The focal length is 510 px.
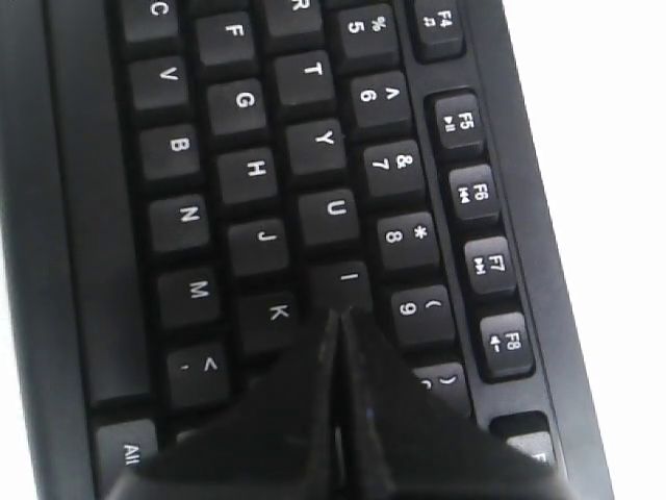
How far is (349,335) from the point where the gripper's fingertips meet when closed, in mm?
24

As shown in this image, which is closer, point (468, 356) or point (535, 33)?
point (468, 356)

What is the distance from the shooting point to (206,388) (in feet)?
0.41

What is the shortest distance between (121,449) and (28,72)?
10.1cm

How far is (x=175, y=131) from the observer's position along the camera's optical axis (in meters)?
0.13

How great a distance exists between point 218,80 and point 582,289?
11.7cm

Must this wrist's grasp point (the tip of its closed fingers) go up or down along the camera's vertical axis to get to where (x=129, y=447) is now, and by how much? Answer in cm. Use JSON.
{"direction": "down", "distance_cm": 1.8}

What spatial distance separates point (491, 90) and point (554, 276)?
0.05 meters

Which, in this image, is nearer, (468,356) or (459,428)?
(459,428)

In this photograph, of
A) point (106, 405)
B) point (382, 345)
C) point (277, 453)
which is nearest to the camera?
point (277, 453)

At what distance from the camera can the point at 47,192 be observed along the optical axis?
0.444 feet

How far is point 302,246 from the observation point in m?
0.13

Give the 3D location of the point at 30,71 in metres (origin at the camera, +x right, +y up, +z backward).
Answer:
(-0.081, 0.043, -0.140)

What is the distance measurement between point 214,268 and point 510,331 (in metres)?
0.07

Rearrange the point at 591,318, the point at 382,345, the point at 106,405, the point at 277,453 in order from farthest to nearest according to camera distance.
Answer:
the point at 591,318 → the point at 106,405 → the point at 382,345 → the point at 277,453

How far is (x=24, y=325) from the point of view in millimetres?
133

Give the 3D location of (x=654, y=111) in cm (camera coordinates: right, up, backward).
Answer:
(9.6, 3.5, -15.4)

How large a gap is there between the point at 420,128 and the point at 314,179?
0.103 feet

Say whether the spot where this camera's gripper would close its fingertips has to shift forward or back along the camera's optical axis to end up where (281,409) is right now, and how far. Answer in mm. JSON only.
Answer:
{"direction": "back", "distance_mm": 46}

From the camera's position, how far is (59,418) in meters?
0.13

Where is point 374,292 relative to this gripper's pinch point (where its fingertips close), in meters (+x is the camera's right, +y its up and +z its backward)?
(0.009, 0.018, -0.009)

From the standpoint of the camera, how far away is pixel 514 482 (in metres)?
0.05

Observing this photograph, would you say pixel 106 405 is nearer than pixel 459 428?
No

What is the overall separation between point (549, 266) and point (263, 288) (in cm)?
7.3

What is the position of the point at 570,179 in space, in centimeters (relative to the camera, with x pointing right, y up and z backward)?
(7.0, 1.5, -15.2)

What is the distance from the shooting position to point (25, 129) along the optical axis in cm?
13.8

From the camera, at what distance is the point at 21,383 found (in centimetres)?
13.3
